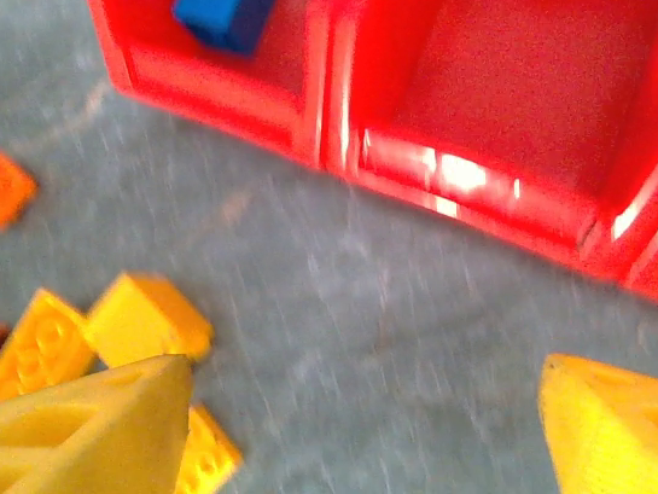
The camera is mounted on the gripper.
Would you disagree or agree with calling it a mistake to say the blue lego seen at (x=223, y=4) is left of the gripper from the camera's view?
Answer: disagree
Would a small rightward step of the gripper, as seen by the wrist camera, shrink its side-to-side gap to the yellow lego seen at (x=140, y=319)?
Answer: no
